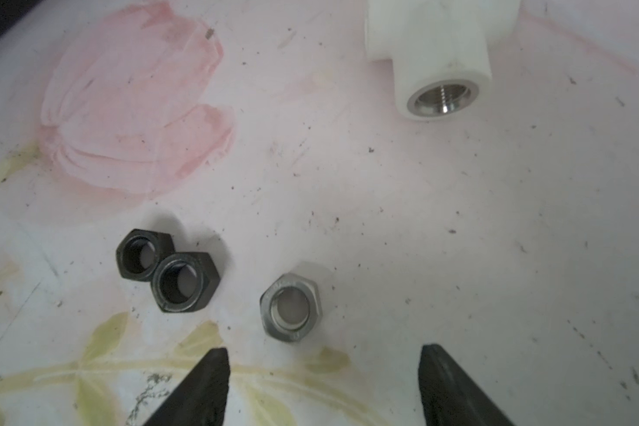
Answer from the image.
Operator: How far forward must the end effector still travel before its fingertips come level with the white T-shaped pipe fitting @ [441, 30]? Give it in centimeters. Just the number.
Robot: 7.5
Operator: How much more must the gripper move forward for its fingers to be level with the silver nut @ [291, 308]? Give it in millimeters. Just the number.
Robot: 34
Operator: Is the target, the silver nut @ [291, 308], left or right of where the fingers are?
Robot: left
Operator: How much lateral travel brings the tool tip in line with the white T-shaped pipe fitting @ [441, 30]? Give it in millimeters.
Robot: right 49
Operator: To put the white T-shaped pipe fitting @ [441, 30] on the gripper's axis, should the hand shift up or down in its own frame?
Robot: up
